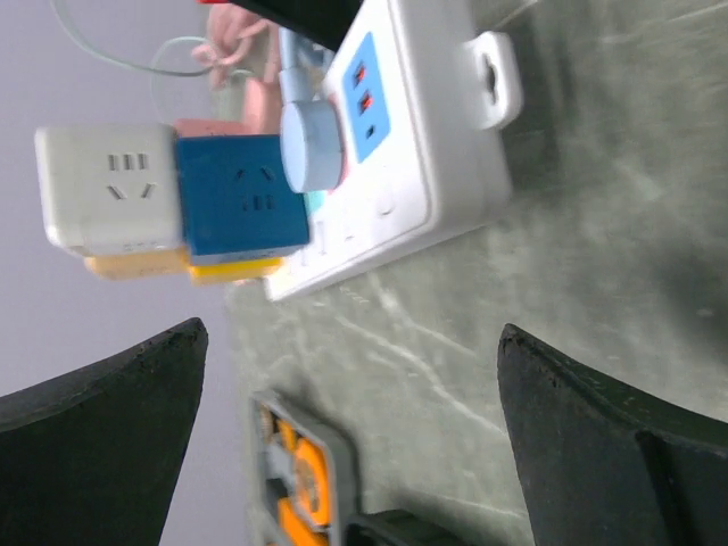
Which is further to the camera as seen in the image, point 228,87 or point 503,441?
point 228,87

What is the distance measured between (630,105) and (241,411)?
597 mm

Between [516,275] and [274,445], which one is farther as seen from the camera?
[274,445]

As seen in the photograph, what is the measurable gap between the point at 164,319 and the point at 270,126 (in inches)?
13.85

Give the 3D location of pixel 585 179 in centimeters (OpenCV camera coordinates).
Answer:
(8.0, -3.4, 17.6)

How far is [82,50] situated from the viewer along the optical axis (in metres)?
0.64

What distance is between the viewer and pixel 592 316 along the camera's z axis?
177 millimetres

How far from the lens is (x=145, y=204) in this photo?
0.23 metres

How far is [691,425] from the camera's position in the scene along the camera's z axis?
0.246 ft

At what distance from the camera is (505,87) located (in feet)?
0.45

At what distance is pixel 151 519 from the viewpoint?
0.11 m

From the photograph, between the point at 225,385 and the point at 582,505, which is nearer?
the point at 582,505

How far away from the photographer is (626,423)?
0.248 feet

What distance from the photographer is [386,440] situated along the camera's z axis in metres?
0.31

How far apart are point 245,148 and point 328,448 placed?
0.698 ft

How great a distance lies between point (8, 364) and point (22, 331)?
4.0 centimetres

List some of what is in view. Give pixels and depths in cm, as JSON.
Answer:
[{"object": "strip", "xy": [425, 125], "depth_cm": 14.0}]

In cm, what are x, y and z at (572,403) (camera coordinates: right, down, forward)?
(4.0, 2.5, 9.2)
